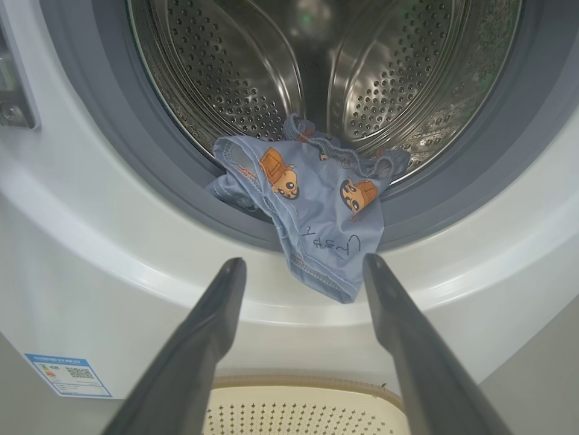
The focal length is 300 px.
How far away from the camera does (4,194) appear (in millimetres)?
202

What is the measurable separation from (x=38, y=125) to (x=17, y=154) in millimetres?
30

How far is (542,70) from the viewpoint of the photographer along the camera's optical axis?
0.182 m

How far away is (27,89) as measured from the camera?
6.94 inches

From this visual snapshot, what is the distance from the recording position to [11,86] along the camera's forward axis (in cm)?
17.3

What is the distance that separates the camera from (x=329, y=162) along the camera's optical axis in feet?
0.874

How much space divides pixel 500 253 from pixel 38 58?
0.364m

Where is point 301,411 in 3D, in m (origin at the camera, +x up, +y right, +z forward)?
(-0.235, 0.015, 0.362)

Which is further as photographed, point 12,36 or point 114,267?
point 114,267

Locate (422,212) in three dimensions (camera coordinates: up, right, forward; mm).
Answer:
(4, 110, 238)

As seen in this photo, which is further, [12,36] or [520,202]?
[520,202]

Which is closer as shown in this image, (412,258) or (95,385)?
(412,258)

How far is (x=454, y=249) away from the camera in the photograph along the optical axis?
0.849ft

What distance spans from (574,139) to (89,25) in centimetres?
32.2

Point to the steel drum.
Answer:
(265, 72)

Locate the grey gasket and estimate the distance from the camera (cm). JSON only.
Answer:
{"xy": [126, 151], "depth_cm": 20.2}

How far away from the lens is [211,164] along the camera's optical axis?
295 mm

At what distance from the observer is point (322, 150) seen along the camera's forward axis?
0.283 meters

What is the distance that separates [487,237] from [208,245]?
0.243 meters
